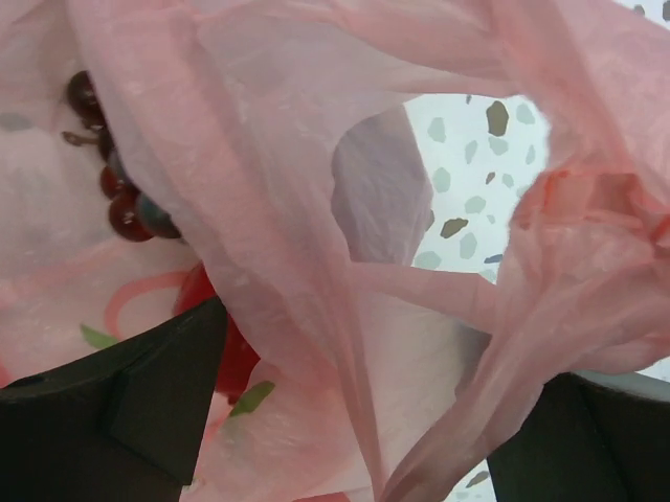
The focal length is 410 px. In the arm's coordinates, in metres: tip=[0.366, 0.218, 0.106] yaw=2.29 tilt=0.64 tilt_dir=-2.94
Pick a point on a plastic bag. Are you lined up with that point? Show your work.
Plastic bag: pixel (233, 98)
Spot straight below the gripper: (331, 296)
Error right in the picture ≈ -0.025 m
Error up in the picture ≈ 0.073 m
Picture right, in the arm's axes = (cos(yaw), sin(yaw)) = (cos(2.29), sin(2.29)) = (-0.659, 0.752)
Picture up, in the arm's axes = (-sin(yaw), cos(yaw)) = (-0.752, -0.659)
Move = error right × picture right + error up × picture up = -0.025 × (-0.659, 0.752) + 0.073 × (-0.752, -0.659) = (-0.038, -0.067) m
Goal = tip + move = (0.366, 0.218) + (-0.038, -0.067) = (0.328, 0.151) m
Distance to move = √((-0.038)² + (-0.067)²) = 0.077 m
Lined up (within 0.02 m)? 0.077 ≥ 0.02, so no
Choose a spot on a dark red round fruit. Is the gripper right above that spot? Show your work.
Dark red round fruit: pixel (121, 217)
Spot straight below the gripper: (331, 296)
Error right in the picture ≈ -0.071 m
Error up in the picture ≈ 0.031 m
Picture right, in the arm's axes = (cos(yaw), sin(yaw)) = (cos(2.29), sin(2.29)) = (-0.659, 0.752)
Picture up, in the arm's axes = (-sin(yaw), cos(yaw)) = (-0.752, -0.659)
Move = error right × picture right + error up × picture up = -0.071 × (-0.659, 0.752) + 0.031 × (-0.752, -0.659) = (0.023, -0.074) m
Goal = tip + move = (0.366, 0.218) + (0.023, -0.074) = (0.389, 0.144) m
Distance to move = √(0.023² + (-0.074)²) = 0.077 m
Lined up (within 0.02 m)? 0.077 ≥ 0.02, so no
